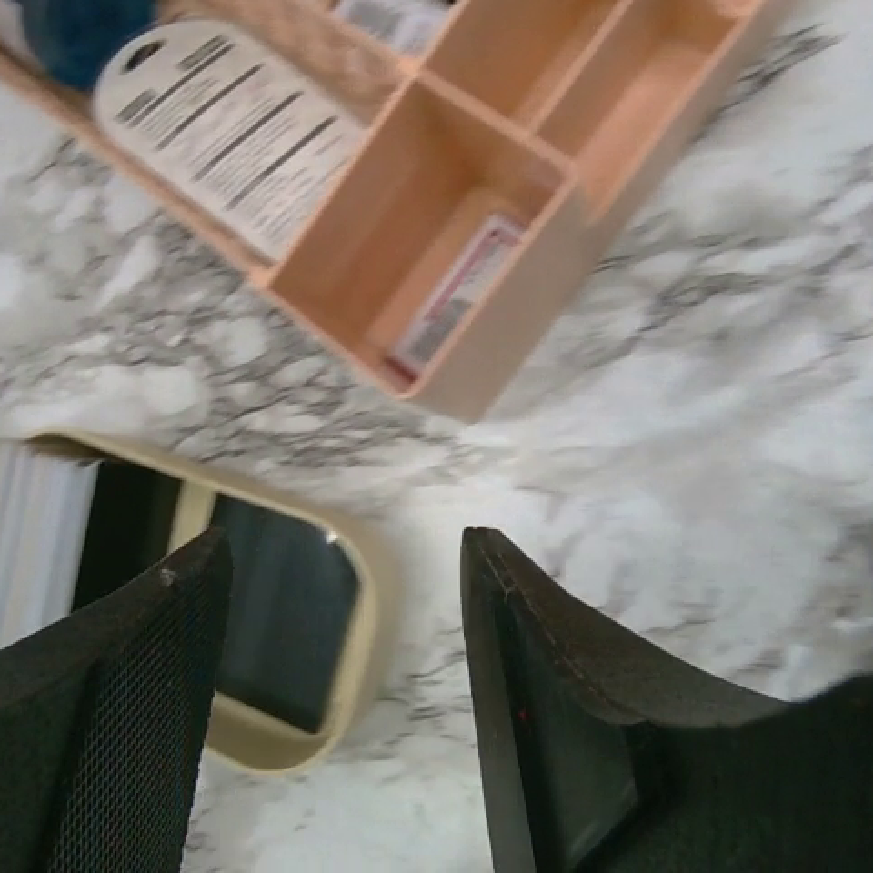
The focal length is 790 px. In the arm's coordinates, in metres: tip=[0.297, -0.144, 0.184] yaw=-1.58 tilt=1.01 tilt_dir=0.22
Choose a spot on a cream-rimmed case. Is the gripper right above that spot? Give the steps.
Cream-rimmed case: pixel (282, 619)
Where the gripper would land: (506, 530)
Error right in the image ≈ -0.096 m
Error up in the image ≈ -0.038 m
Image right, in the arm's axes = (cos(yaw), sin(yaw)) = (cos(-1.58), sin(-1.58)) = (-0.009, -1.000)
Image up, in the arm's axes = (-sin(yaw), cos(yaw)) = (1.000, -0.009)
Move = error right × image right + error up × image up = -0.096 × (-0.009, -1.000) + (-0.038) × (1.000, -0.009) = (-0.037, 0.096) m
New position = tip + move = (0.297, -0.144) + (-0.037, 0.096) = (0.260, -0.048) m
Length of the move = √((-0.037)² + 0.096²) = 0.103 m
Lined up (within 0.02 m)? 0.103 ≥ 0.02, so no
